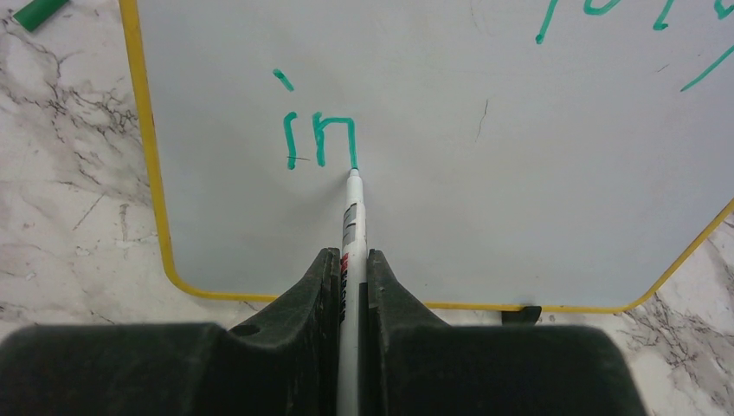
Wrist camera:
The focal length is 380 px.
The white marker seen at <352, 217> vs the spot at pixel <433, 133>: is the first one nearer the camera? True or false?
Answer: true
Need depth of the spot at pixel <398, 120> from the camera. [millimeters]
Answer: 179 mm
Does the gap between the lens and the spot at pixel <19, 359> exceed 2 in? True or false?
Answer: false
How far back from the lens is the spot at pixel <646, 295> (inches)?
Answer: 11.3 in
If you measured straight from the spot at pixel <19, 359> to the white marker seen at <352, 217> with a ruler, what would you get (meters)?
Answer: 0.126 m
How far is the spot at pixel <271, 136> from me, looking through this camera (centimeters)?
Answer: 17.6 cm
